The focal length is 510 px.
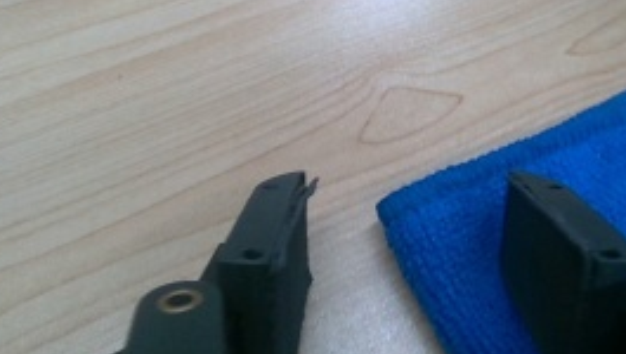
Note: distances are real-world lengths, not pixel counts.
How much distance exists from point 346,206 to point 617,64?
9.1 cm

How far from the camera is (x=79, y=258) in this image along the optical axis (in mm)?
113

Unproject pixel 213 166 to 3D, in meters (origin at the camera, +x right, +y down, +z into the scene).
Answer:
(-0.023, -0.003, 0.125)

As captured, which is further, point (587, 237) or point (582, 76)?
point (582, 76)

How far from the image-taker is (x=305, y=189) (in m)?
0.110

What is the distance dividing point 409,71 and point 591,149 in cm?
5.2

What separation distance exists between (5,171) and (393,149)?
0.300 ft

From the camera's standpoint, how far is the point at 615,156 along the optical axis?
10.6 centimetres

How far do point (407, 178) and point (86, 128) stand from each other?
8.0cm

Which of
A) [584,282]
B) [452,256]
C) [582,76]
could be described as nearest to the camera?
[584,282]

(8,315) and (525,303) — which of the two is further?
(8,315)

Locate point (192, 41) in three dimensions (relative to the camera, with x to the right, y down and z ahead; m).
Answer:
(-0.033, -0.038, 0.146)

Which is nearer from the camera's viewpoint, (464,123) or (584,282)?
(584,282)

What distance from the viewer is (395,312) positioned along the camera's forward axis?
105 mm

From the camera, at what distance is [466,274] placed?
90mm

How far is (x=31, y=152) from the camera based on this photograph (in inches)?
5.02

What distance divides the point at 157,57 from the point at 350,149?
2.35 inches

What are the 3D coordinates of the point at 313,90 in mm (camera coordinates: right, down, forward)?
(0, -23, 136)

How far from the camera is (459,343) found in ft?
0.306

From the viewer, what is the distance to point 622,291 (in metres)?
0.065

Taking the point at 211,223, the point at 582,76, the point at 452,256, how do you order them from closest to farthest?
the point at 452,256, the point at 211,223, the point at 582,76

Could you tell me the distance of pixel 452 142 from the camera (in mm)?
127

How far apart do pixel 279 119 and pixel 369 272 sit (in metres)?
0.046
